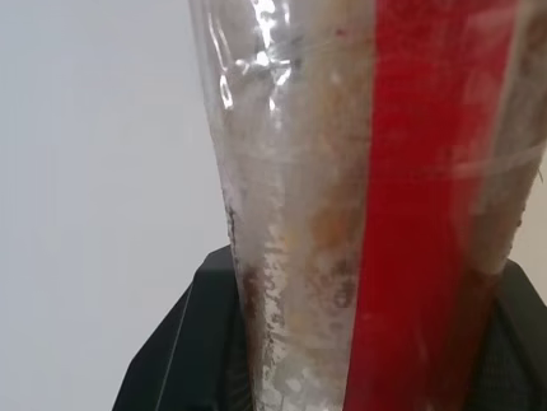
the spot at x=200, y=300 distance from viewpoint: 7.1 centimeters
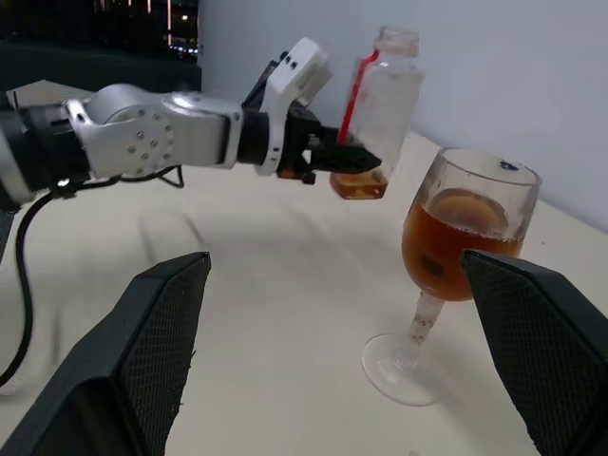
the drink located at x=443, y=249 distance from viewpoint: 20.2 centimeters
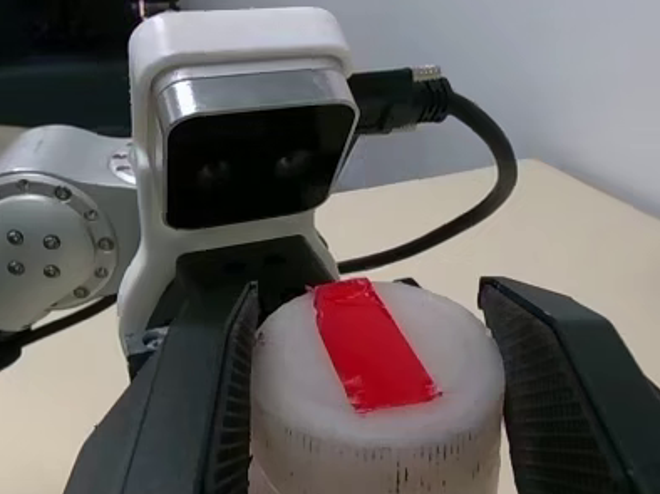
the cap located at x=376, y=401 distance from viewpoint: 8.2 centimeters
